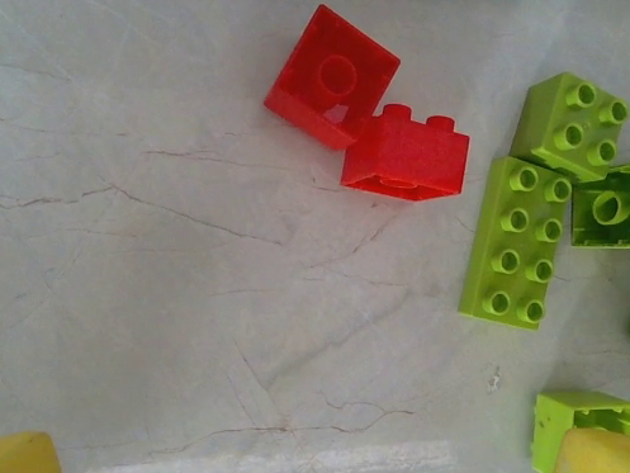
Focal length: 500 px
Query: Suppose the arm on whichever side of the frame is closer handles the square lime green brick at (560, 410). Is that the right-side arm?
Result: yes
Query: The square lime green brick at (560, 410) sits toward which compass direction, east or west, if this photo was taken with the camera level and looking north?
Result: east
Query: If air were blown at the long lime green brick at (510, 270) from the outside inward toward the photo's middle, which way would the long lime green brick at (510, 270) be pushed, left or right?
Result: left
